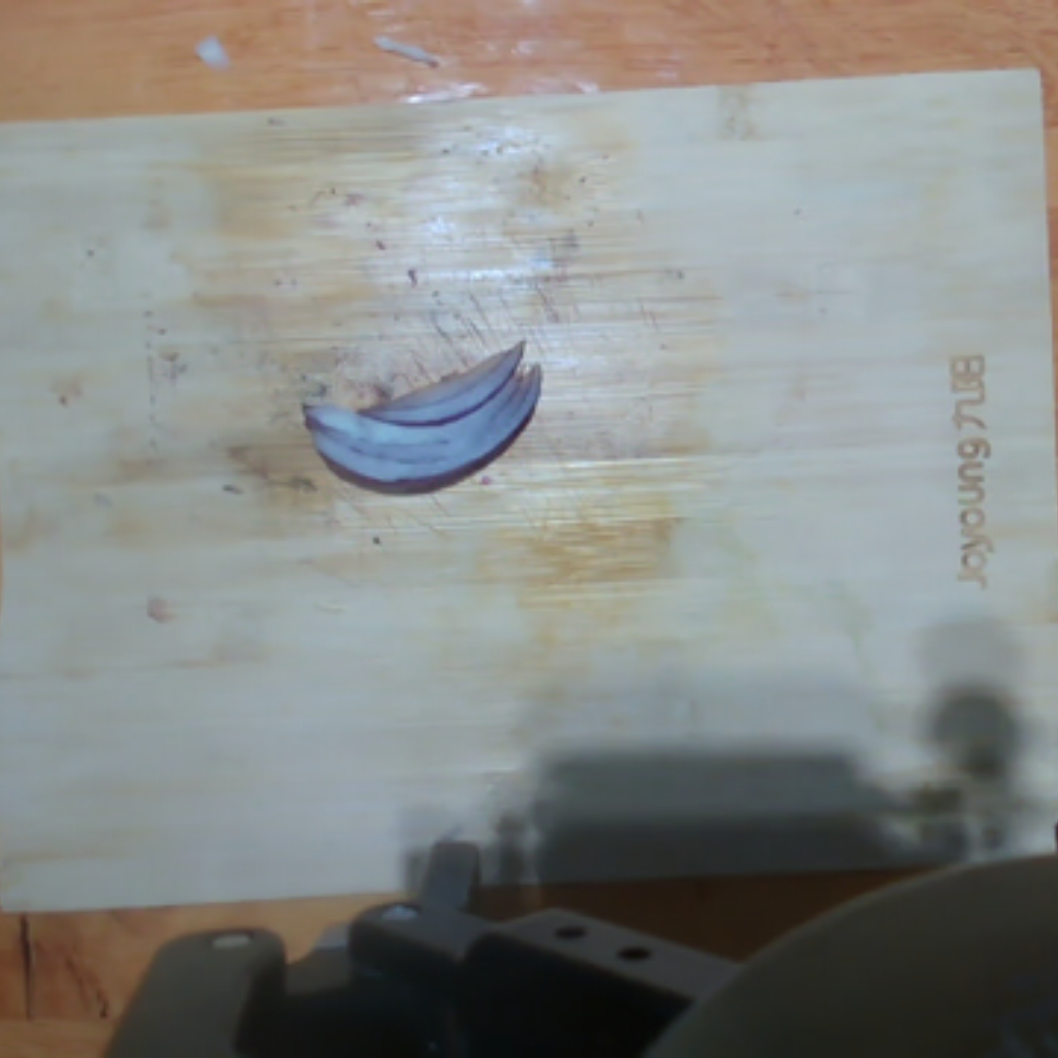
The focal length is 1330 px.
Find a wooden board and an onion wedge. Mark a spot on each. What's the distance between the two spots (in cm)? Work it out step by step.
Wooden board: pixel (750, 351), depth ~ 40.5 cm
Onion wedge: pixel (427, 433), depth ~ 40.2 cm
Gap across the image ~ 10.2 cm
Depth gap = 40.5 - 40.2 = 0.3 cm
Distance = sqrt(gap across the image**2 + depth gap**2) = sqrt(10.2**2 + 0.3**2) = 10.2 cm
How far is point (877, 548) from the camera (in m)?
0.41
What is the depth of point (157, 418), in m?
0.41
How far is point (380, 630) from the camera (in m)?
0.41
